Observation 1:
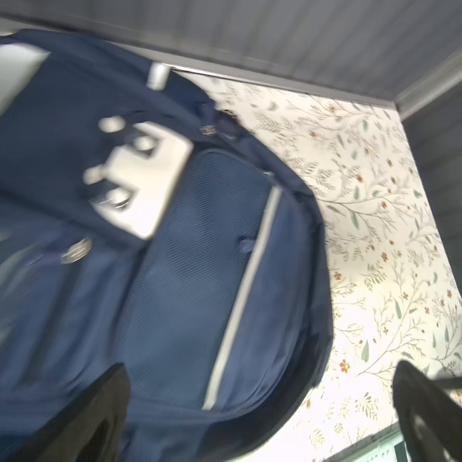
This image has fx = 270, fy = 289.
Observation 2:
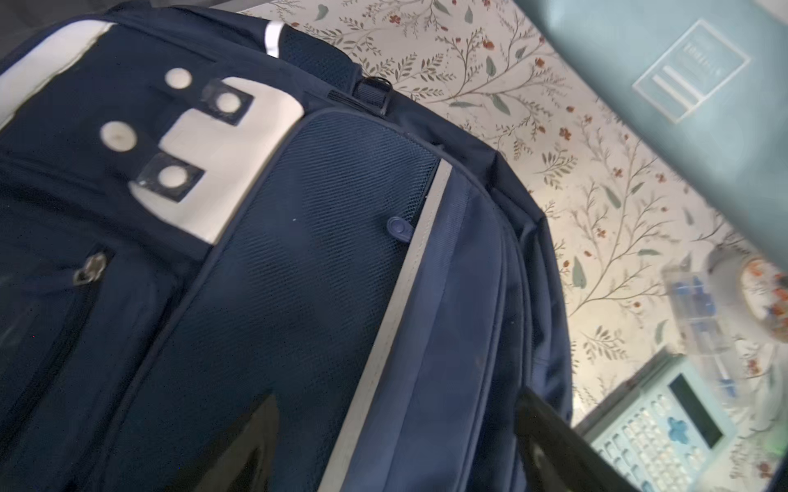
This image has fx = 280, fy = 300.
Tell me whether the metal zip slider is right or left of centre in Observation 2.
left

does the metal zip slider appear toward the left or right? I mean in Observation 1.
left

